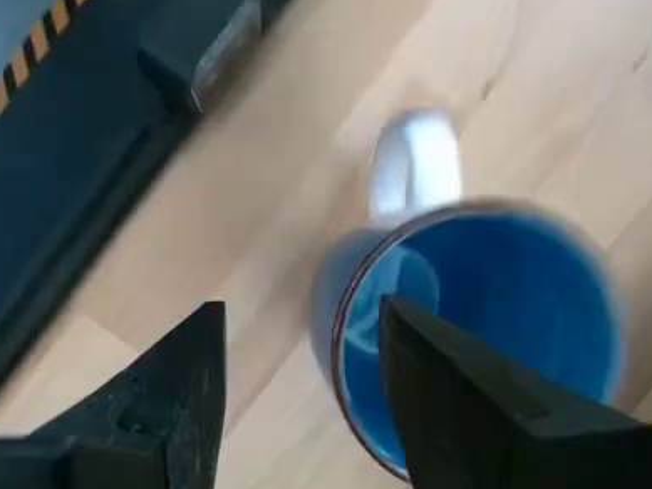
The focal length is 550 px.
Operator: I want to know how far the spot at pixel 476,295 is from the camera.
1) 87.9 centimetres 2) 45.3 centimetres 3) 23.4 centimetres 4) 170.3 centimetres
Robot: 3)
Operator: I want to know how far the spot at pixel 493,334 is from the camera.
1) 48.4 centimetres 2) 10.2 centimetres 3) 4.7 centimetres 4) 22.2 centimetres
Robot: 4)
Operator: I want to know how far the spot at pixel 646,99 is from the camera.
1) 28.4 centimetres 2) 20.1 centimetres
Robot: 1)
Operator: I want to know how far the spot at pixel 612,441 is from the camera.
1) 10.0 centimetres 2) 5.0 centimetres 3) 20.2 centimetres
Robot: 2)
